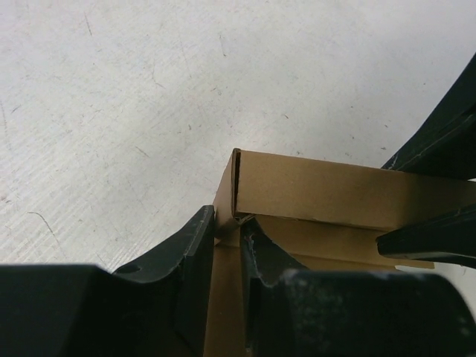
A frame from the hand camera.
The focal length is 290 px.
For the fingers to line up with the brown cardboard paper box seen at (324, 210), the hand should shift 0.038 metres to the right.
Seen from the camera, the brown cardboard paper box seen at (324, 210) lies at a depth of 0.109 metres.
